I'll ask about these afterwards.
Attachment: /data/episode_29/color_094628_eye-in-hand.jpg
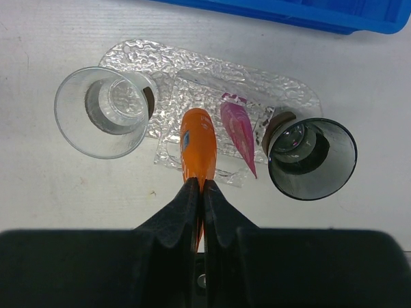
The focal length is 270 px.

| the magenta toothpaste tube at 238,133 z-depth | 24.0 centimetres. |
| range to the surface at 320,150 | 30.3 centimetres. |
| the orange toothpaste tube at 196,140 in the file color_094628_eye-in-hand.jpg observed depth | 18.2 centimetres. |
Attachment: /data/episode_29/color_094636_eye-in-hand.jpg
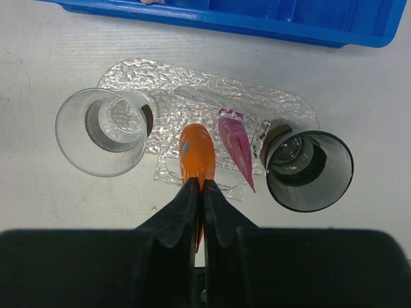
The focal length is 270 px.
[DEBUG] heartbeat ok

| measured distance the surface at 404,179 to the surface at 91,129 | 42.2 centimetres. |
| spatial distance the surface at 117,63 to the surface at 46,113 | 11.6 centimetres. |
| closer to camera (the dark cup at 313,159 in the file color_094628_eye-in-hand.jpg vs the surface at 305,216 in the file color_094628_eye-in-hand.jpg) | The dark cup at 313,159 in the file color_094628_eye-in-hand.jpg. |
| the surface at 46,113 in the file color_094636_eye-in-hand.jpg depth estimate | 34.7 centimetres. |
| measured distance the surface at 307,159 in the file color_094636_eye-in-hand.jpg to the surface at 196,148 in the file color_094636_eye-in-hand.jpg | 20.5 centimetres. |
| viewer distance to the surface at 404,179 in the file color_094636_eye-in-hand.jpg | 38.1 centimetres. |
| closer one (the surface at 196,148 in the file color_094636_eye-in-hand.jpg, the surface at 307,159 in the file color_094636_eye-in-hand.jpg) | The surface at 196,148 in the file color_094636_eye-in-hand.jpg. |
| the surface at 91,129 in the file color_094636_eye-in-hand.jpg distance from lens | 29.0 centimetres. |
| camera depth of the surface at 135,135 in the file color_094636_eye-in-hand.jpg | 32.2 centimetres. |
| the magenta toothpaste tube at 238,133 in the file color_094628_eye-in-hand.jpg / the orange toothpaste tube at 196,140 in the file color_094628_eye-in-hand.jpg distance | 6.8 centimetres. |
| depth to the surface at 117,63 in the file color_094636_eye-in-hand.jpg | 32.8 centimetres. |
